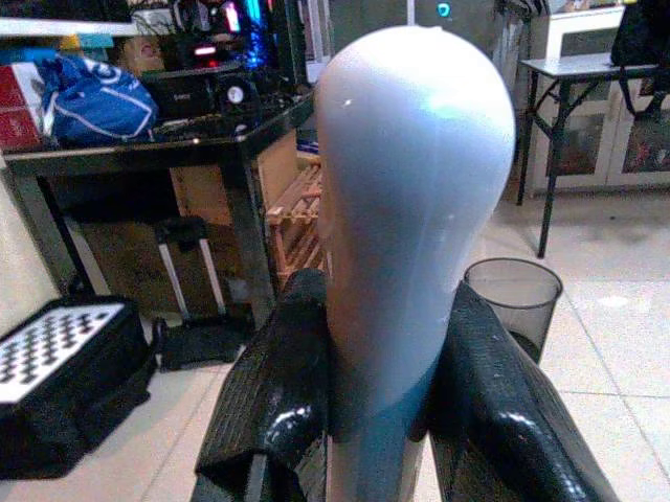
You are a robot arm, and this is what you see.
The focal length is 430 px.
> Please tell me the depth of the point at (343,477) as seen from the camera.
It's about 8.4 centimetres away.
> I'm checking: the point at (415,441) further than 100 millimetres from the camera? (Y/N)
N
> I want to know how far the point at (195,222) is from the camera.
About 116.9 centimetres from the camera.
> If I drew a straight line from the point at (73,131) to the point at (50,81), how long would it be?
The distance is about 12.8 centimetres.
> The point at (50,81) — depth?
About 103.2 centimetres from the camera.
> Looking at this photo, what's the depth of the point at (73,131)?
Its depth is about 104.9 centimetres.
